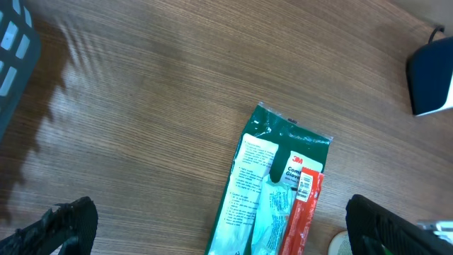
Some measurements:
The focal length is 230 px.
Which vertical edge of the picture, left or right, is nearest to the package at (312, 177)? right
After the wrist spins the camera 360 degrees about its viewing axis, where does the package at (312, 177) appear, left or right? right
